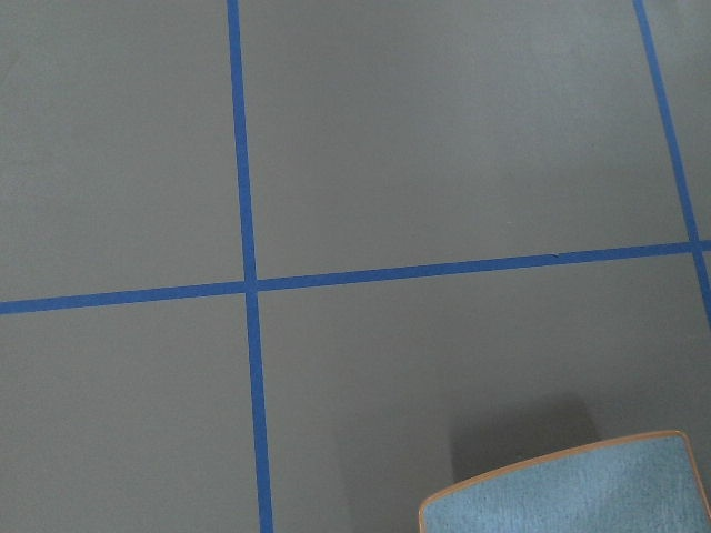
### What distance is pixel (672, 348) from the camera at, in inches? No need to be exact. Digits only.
18

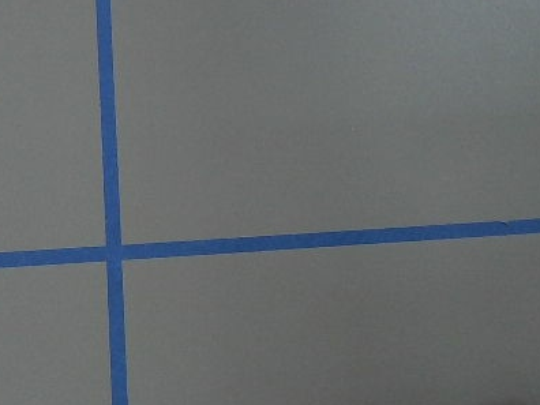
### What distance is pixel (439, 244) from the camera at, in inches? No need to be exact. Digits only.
17

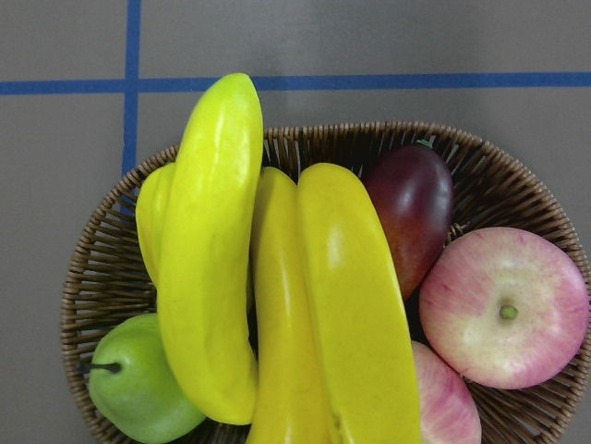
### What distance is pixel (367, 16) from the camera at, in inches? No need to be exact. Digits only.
12

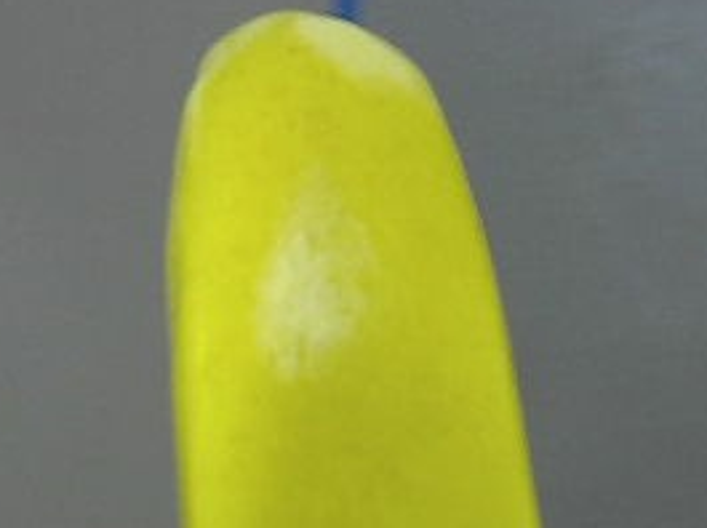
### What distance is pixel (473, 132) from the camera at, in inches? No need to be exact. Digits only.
18

